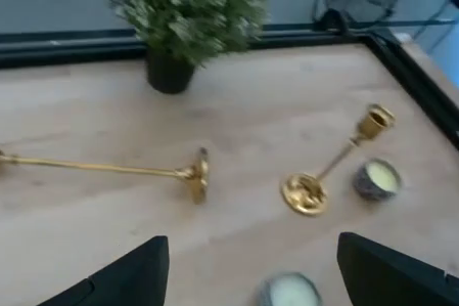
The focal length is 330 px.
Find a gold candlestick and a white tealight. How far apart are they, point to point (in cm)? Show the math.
Gold candlestick: at (303, 189), depth ≈ 45.1 cm
White tealight: at (293, 297), depth ≈ 34.5 cm
Gap across the image ≈ 11.7 cm
Depth gap = 45.1 - 34.5 = 10.6 cm
Straight-line distance = √(gap across the image² + depth gap²) = √(11.7² + 10.6²) = 15.8 cm
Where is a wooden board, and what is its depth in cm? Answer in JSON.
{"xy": [3, 235], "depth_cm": 32.5}
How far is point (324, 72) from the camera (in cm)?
62.4
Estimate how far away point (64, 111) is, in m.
0.42
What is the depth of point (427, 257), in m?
0.46
